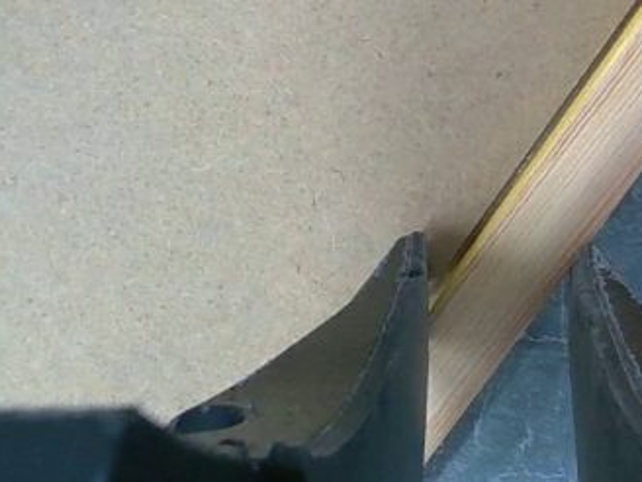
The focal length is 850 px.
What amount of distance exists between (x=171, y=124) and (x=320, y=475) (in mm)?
120

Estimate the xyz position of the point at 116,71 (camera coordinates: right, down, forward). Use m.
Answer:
(-0.037, -0.032, 0.166)

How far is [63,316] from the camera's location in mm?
184

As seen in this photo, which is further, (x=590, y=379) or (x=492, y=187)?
(x=492, y=187)

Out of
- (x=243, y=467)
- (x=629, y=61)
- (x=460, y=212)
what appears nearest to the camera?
(x=243, y=467)

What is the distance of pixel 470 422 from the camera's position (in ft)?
0.571

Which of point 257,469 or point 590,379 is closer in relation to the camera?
point 257,469

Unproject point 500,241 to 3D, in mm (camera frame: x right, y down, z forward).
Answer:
(32, 0, 150)

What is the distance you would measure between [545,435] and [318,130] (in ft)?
0.251

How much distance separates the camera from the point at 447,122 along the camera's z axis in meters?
0.154

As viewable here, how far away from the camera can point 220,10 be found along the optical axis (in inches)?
6.21

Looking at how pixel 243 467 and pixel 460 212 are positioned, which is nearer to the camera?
pixel 243 467

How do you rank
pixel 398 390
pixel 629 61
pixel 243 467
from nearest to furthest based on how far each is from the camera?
pixel 243 467, pixel 398 390, pixel 629 61

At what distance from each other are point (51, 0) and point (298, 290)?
7.0 centimetres

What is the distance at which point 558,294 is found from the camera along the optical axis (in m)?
0.162

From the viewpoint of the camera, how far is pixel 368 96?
15.6 centimetres

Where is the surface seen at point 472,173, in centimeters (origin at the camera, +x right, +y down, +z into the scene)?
(2.8, -1.3, 15.5)

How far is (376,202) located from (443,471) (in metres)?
0.059

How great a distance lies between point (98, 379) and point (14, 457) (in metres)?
0.154

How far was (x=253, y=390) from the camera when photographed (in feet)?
0.285

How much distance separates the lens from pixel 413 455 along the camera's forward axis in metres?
0.103

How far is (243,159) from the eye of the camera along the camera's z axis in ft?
0.543

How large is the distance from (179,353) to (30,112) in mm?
54
